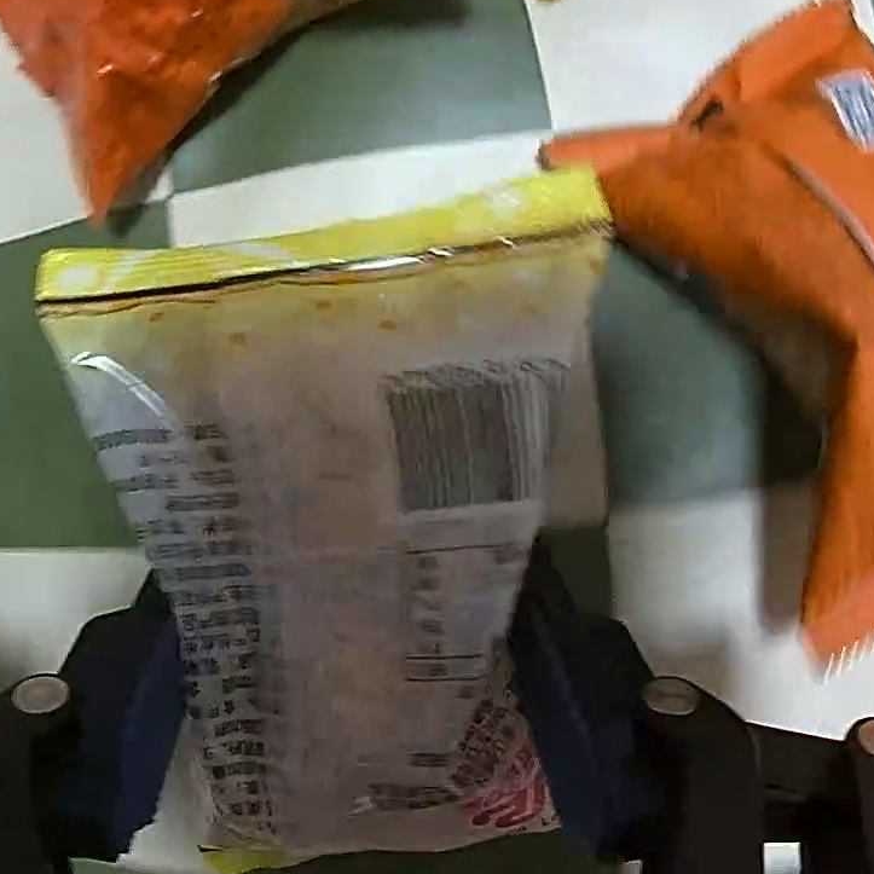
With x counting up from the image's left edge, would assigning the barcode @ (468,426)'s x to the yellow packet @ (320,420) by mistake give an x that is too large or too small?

too large

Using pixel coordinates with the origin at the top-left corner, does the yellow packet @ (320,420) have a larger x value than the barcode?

no

